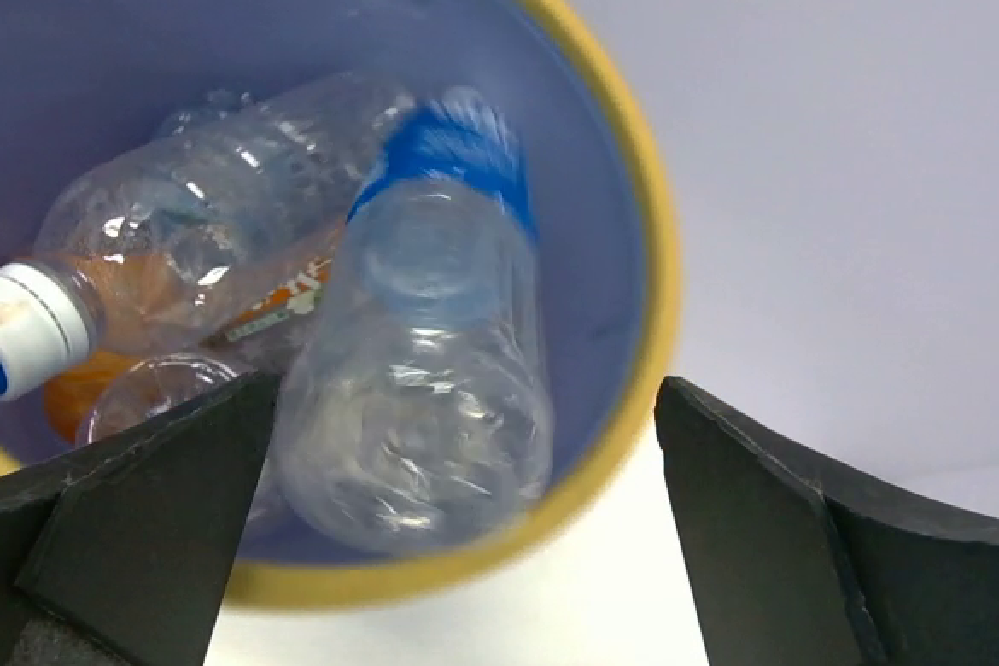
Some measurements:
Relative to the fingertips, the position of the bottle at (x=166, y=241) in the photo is higher.
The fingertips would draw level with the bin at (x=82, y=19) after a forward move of 13.4cm.
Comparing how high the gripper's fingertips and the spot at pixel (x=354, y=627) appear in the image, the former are higher.
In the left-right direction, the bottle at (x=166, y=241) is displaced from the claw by 8.9cm to the left.
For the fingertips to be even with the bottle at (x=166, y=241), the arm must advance 6.0cm.
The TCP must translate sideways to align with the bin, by 13.1cm to the left.
